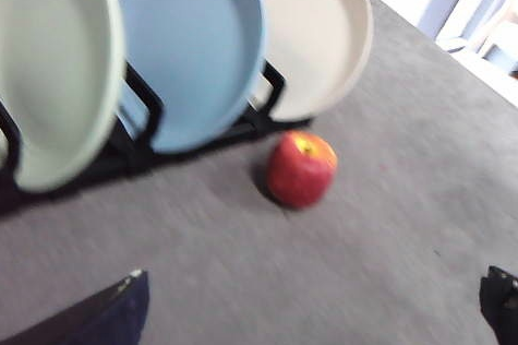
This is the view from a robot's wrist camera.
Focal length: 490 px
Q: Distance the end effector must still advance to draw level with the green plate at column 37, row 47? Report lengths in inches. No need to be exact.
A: 12 inches
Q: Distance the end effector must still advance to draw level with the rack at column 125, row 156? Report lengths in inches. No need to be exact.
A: 12 inches
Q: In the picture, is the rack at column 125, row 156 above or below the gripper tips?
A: above
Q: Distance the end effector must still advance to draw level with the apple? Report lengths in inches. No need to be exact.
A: 13 inches
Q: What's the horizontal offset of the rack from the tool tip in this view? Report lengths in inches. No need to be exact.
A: left: 7 inches
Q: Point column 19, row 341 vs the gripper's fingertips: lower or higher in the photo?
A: lower
